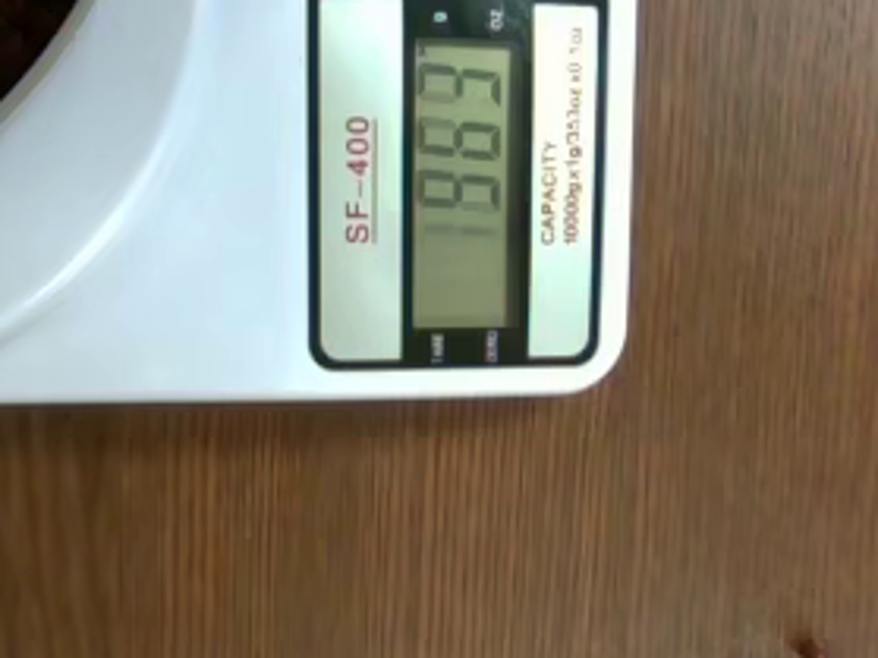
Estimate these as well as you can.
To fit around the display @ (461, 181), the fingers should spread 1.9cm.
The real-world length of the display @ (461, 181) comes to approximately 5.2cm.
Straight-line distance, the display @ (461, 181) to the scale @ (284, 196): 3.3cm.
